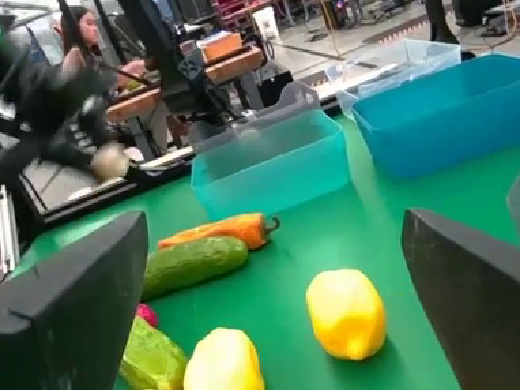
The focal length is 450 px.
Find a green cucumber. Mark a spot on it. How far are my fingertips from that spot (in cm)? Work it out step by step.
Where the fingertips would meet: at (270, 237), depth ~ 10.9 cm
Green cucumber: at (192, 262), depth ~ 45.0 cm
Ahead = object depth - fingertip depth = 45.0 - 10.9 = 34.1 cm
Right of the fingertips ~ -4.5 cm
Down from the fingertips ~ 8.3 cm
Straight-line distance = sqrt(ahead**2 + right**2 + down**2) = sqrt(34.1**2 + (-4.5)**2 + 8.3**2) = 35.4 cm
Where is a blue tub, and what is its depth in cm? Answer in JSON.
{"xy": [464, 112], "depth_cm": 47.8}
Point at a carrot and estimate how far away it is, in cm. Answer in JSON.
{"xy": [244, 227], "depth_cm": 48.0}
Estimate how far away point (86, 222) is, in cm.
85.6
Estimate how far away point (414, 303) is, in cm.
35.4
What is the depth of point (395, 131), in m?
0.49
